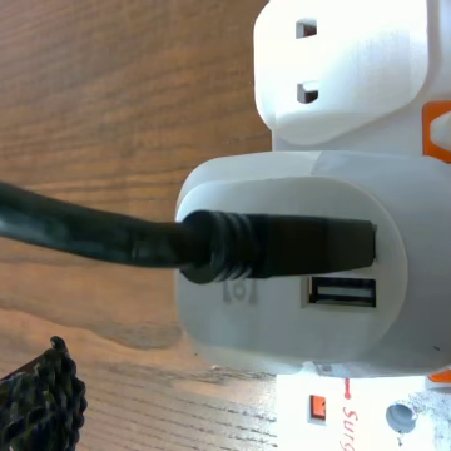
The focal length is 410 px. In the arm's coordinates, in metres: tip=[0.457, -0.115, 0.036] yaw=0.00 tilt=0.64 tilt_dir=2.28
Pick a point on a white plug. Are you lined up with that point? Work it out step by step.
White plug: at (376, 320)
Going straight down, the gripper lands at: (264, 372)
Gap right in the picture ~ 0.028 m
Gap up in the picture ~ 0.016 m
Picture right, in the arm's axes = (cos(yaw), sin(yaw)) = (cos(0.00), sin(0.00)) = (1.000, 0.000)
Picture up, in the arm's axes = (-sin(yaw), cos(yaw)) = (0.000, 1.000)
Move = gap right * picture right + gap up * picture up = 0.028 * (1.000, 0.000) + 0.016 * (0.000, 1.000) = (0.028, 0.016) m
New position = tip + move = (0.457, -0.115) + (0.028, 0.016) = (0.485, -0.099) m
Length of the move = sqrt(0.028**2 + 0.016**2) = 0.032 m
Lined up (within 0.02 m)? 0.032 >= 0.02, so no
